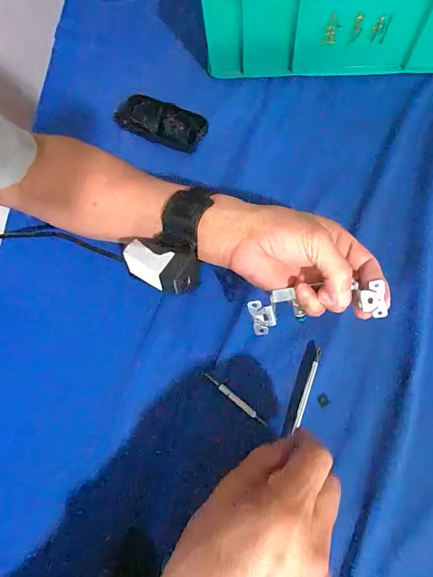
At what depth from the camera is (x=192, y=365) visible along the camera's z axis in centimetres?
38.2

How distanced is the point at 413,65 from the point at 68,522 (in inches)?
25.33

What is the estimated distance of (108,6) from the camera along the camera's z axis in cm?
53.4

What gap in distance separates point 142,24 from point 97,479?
0.641 m

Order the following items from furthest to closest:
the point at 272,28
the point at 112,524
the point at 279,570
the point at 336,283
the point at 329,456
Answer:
1. the point at 272,28
2. the point at 112,524
3. the point at 336,283
4. the point at 329,456
5. the point at 279,570

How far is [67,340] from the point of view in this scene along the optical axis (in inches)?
16.60

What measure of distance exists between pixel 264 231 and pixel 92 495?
10.92 inches

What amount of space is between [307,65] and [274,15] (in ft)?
0.289

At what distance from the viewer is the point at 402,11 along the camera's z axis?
0.354 m

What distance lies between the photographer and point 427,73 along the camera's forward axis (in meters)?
0.428

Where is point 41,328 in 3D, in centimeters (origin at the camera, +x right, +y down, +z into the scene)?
(-19.4, 3.9, 43.0)

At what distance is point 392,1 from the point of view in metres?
0.342

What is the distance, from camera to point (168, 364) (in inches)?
15.25

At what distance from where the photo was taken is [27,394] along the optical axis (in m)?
0.408

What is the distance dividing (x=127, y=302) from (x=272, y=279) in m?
0.188

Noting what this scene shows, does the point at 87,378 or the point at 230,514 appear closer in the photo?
the point at 230,514

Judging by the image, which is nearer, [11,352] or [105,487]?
[105,487]

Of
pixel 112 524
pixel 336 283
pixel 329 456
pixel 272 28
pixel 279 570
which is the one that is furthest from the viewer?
pixel 272 28

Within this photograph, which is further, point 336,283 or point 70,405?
point 70,405

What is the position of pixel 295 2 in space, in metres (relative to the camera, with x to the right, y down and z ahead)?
(0.090, -0.328, 0.345)

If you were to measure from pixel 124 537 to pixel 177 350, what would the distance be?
0.151 metres

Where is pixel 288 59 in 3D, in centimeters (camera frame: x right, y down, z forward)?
(9.8, -31.2, 42.4)

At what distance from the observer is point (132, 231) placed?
12.87 inches
